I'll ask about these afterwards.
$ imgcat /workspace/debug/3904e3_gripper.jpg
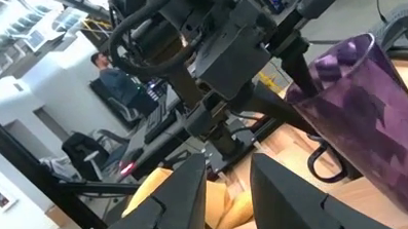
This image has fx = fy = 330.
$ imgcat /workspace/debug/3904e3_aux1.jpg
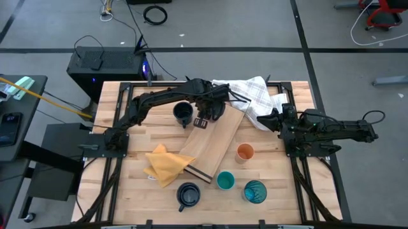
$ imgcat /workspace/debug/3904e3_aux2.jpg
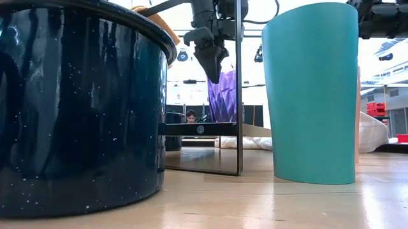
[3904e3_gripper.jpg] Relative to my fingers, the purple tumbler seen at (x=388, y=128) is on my right.
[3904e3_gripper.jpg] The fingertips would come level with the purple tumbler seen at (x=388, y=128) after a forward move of 152 millimetres.
